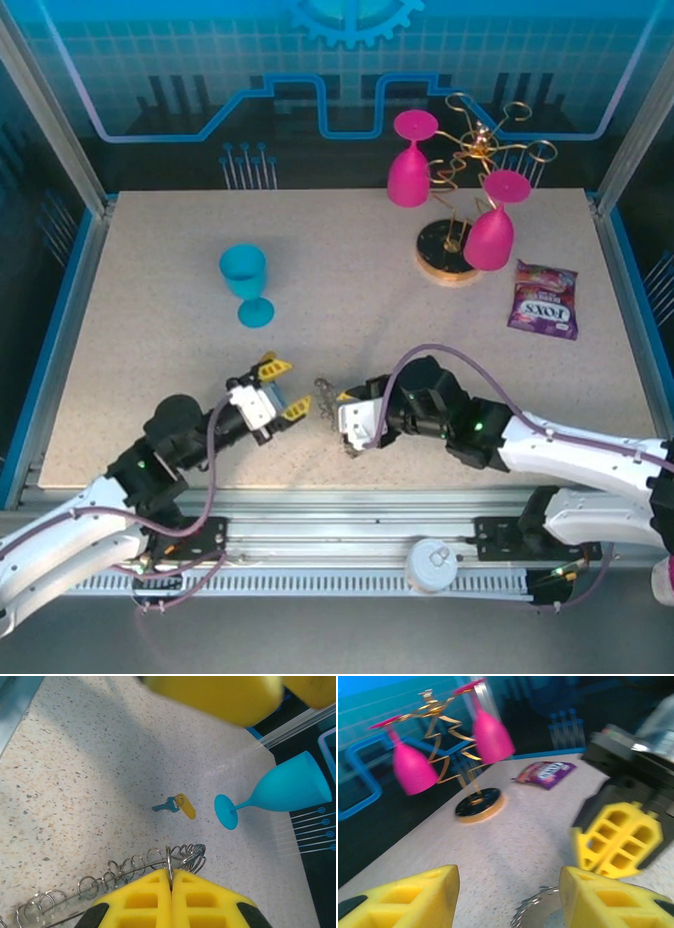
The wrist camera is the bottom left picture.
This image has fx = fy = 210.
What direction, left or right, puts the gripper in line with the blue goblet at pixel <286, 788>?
Looks like right.
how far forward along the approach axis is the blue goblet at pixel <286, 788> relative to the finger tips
Approx. 21.0 cm.
